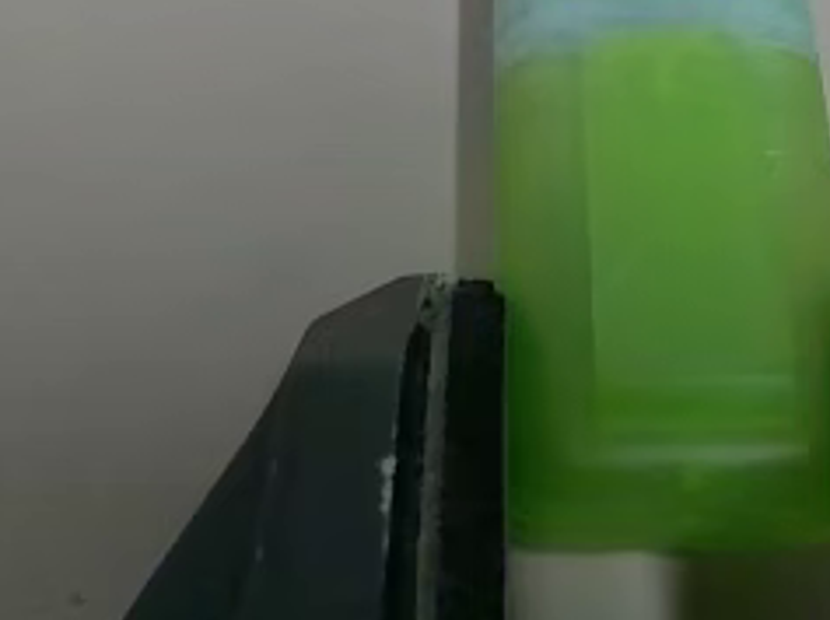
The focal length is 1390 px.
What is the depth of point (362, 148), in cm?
11.5
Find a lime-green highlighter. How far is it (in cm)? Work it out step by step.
Position in the image: (656, 127)
Endpoints: (489, 45), (809, 11)
Size in the image = √((809 − 489)² + (45 − 11)²) = 322 px
Physical size ≈ 2.3 cm
Distance = focal length × physical size / size in the image = 1390 × 2.3 / 322 = 9.9 cm
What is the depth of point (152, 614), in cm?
6.3
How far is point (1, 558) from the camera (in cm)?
9.6
